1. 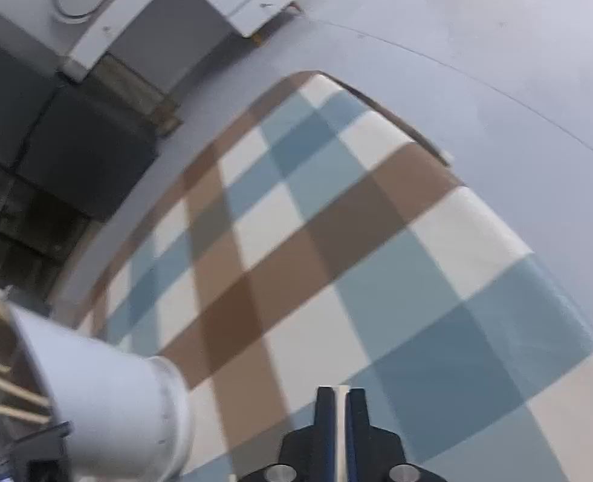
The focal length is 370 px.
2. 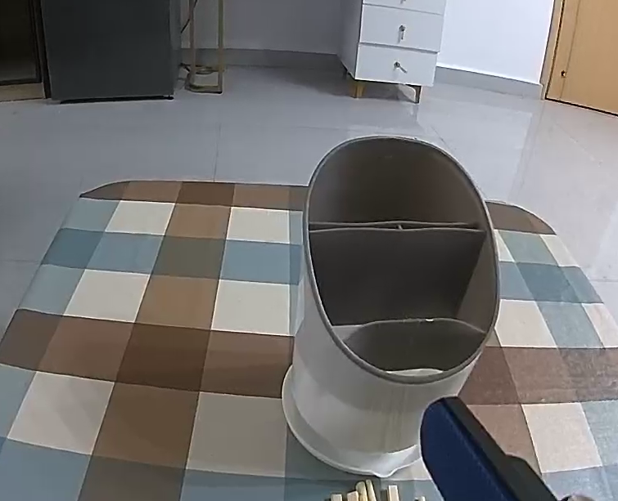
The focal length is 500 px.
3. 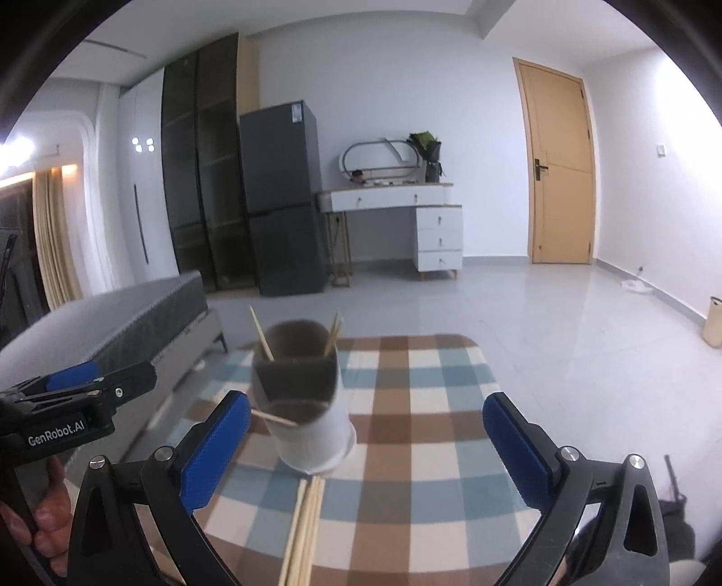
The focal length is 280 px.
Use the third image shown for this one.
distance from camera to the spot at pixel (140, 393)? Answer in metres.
Approximately 0.119 m.
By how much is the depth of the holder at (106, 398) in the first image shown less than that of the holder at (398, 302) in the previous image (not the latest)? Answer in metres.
0.078 m.
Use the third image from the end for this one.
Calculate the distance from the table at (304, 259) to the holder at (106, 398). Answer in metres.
Approximately 0.174 m.
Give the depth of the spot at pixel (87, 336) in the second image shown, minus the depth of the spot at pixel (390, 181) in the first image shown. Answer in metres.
0.114 m.
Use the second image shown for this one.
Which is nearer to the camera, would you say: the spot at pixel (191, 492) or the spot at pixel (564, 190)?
The spot at pixel (191, 492).
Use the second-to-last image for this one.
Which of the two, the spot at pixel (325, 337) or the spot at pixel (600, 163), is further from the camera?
The spot at pixel (600, 163).
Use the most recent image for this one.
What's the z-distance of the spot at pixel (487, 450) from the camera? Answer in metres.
Approximately 0.328 m.
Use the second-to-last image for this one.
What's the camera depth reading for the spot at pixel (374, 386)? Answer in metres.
Approximately 0.247 m.
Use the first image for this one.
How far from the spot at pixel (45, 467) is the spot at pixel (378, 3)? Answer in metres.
Approximately 1.580 m.
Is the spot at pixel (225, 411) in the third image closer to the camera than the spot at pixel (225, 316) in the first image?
Yes.
